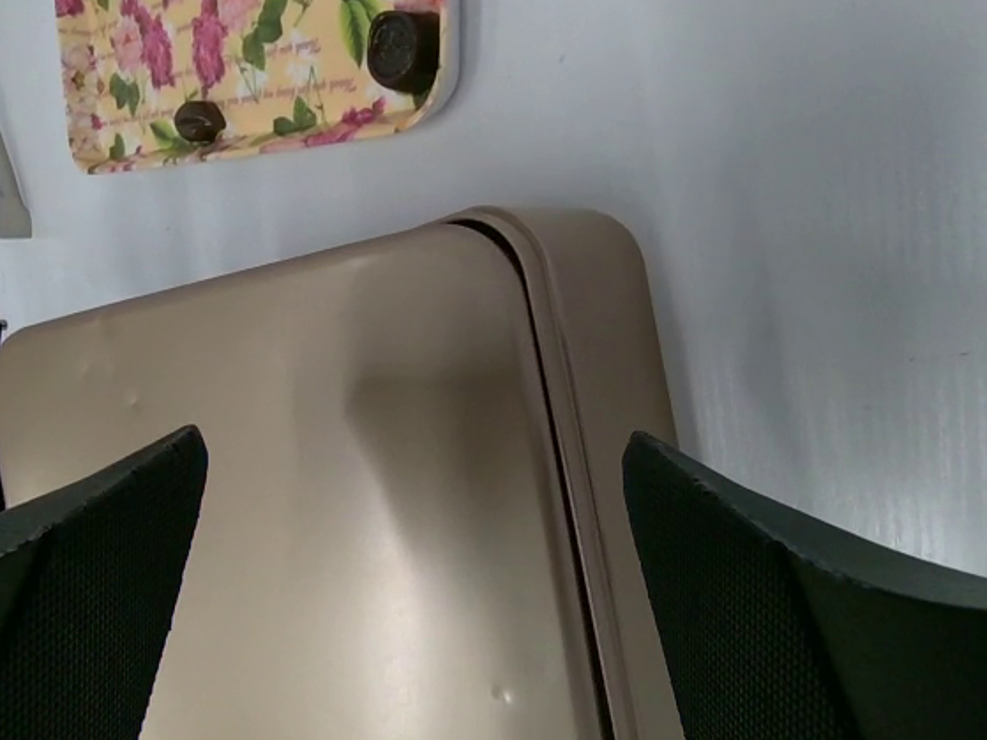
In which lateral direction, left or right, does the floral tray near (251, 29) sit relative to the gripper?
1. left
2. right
1.
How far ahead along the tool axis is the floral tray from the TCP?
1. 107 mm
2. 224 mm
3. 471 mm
2.
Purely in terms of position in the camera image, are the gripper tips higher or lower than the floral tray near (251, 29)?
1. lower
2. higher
1.
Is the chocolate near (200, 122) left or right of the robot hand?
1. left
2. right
1.
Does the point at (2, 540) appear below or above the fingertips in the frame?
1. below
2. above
1.
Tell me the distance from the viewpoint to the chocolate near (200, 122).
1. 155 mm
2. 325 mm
2.
